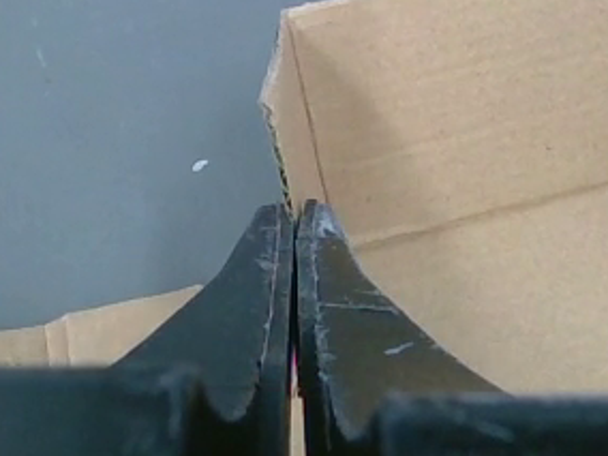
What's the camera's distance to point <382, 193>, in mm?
193 millimetres
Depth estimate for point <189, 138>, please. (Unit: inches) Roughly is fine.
8 inches
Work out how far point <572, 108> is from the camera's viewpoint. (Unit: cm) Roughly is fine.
19 centimetres
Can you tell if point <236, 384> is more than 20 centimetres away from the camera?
nope
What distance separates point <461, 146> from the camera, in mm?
189 millimetres
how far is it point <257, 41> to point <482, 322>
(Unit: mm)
96 millimetres
